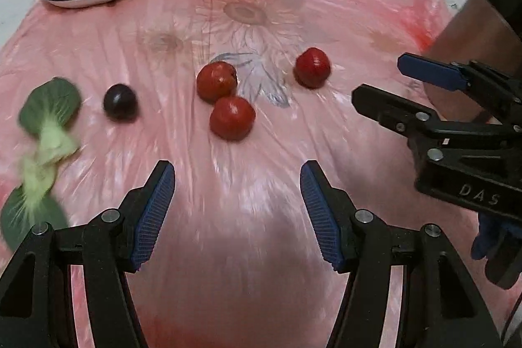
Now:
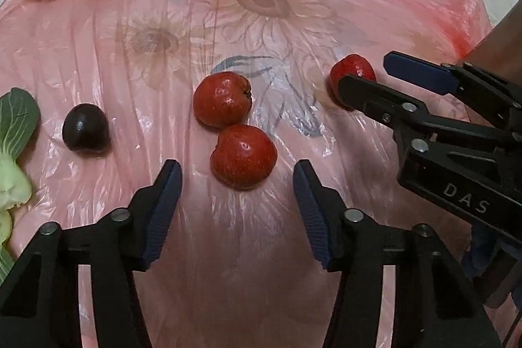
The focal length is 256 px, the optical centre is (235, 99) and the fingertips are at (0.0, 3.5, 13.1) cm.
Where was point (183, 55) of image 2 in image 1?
[187, 52]
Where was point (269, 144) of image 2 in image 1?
[250, 107]
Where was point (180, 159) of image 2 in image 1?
[188, 121]
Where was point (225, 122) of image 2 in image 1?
[219, 94]
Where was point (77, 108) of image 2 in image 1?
[113, 87]
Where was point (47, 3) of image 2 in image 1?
[72, 15]
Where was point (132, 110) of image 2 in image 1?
[153, 90]
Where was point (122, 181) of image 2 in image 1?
[147, 137]
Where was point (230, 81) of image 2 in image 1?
[222, 66]
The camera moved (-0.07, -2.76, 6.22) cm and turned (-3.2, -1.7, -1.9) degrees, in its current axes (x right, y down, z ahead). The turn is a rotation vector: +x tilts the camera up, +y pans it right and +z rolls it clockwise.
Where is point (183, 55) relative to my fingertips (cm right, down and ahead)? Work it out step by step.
In image 1: (187, 52)
Lens distortion: small
With the camera's turn undone = (187, 52) rotated by (3.2, 1.7, 1.9) degrees = (196, 36)
Parallax in y = 36 − 55 = -19 px
Pixels from centre = 36 − 99 = -63 px
Depth = (focal length × move down − pixels from centre × move ahead) ÷ parallax = (256 × (-2.76) − (-63) × 6.22) ÷ (-19) = (-706.56 − (-391.86)) ÷ (-19) = -314.7 ÷ (-19) = 16.6 cm
Right of the camera = (x − centre x) × depth ÷ focal length = (183 − 235) × 16.6 ÷ 256 = -3.4 cm
Down from the camera = (y − centre y) × depth ÷ focal length = (55 − 99) × 16.6 ÷ 256 = -2.9 cm
From the fingertips = (right, down, depth) − fingertips = (-3.4, -2.9, 16.6) − (0.0, 3.5, 13.1) = (-3.4, -6.4, 3.5) cm
Would closing now pinch that exact spot? no
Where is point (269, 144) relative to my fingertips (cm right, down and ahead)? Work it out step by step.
In image 1: (250, 107)
Lens distortion: small
With the camera's turn undone = (250, 107) rotated by (3.2, 1.7, 1.9) degrees = (258, 93)
Parallax in y = 93 − 144 = -51 px
Pixels from centre = 93 − 99 = -6 px
Depth = (focal length × move down − pixels from centre × move ahead) ÷ parallax = (256 × (-2.76) − (-6) × 6.22) ÷ (-51) = (-706.56 − (-37.32)) ÷ (-51) = -669.24 ÷ (-51) = 13.1 cm
Right of the camera = (x − centre x) × depth ÷ focal length = (269 − 235) × 13.1 ÷ 256 = 1.7 cm
Down from the camera = (y − centre y) × depth ÷ focal length = (144 − 99) × 13.1 ÷ 256 = 2.3 cm
From the fingertips = (right, down, depth) − fingertips = (1.7, 2.3, 13.1) − (0.0, 3.5, 13.1) = (1.7, -1.2, 0.0) cm
Would closing now pinch that exact spot? maybe
